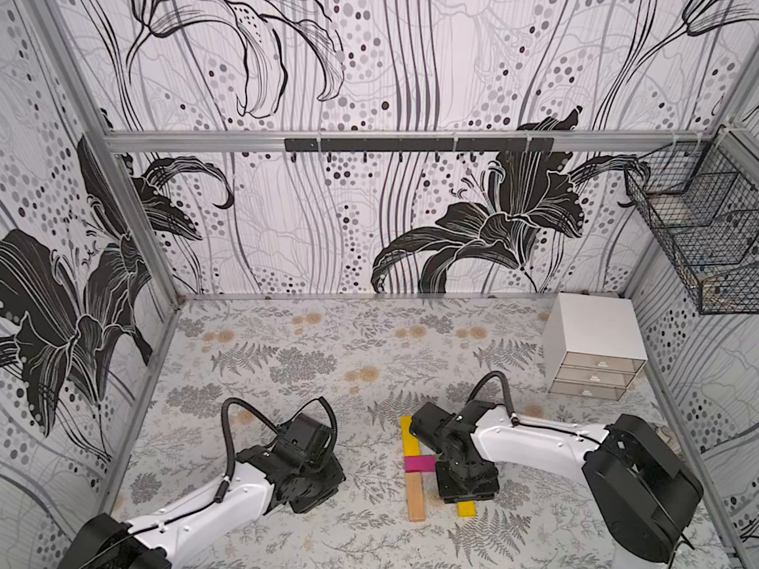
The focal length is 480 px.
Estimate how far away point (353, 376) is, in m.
1.077
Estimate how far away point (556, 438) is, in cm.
55.5
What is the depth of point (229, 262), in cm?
119.6
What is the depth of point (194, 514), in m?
0.502
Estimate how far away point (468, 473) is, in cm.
74.7
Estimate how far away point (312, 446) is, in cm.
70.6
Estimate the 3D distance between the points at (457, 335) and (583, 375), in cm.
30.0
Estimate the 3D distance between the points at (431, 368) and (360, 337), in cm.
19.0
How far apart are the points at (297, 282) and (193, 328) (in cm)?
28.3
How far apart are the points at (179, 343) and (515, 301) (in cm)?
84.0
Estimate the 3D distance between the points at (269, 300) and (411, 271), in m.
0.376
